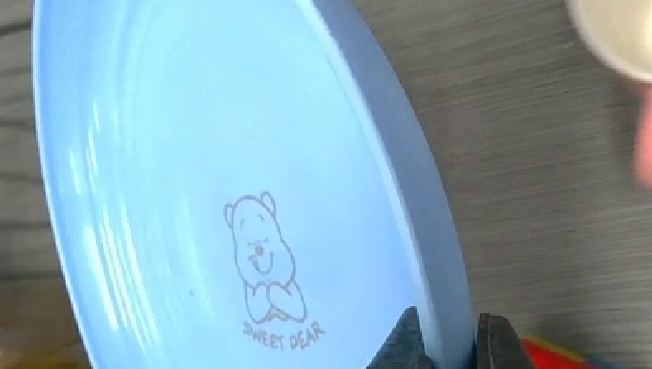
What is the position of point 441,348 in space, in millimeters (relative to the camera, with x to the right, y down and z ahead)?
(19, 26, 113)

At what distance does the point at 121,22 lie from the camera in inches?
8.61

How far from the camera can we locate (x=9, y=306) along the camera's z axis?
493 mm

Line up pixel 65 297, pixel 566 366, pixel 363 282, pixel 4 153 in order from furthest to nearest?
pixel 4 153 → pixel 65 297 → pixel 566 366 → pixel 363 282

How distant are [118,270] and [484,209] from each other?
200 millimetres

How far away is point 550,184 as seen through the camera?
361 millimetres

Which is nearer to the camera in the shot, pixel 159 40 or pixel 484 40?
pixel 159 40

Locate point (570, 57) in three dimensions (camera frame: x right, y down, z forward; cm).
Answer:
(12.7, -6.7, 36.2)

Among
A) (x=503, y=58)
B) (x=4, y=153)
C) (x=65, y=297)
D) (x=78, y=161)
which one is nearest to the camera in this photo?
(x=78, y=161)

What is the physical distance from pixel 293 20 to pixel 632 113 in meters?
0.230

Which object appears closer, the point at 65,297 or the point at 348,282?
the point at 348,282

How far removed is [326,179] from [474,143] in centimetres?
22.3

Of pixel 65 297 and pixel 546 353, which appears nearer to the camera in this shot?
pixel 546 353

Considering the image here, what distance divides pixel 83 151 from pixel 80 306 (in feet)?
0.172

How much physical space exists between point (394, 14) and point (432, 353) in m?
0.333

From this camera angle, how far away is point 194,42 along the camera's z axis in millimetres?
206

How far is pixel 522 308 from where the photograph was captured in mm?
364

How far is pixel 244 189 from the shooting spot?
0.209 meters

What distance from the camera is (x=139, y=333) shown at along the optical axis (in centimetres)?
25.1

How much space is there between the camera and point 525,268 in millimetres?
365

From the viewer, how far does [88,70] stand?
0.232 meters

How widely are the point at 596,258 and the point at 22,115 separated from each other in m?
0.437

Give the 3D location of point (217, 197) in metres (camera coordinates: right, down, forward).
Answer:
(-0.030, 0.004, 0.218)
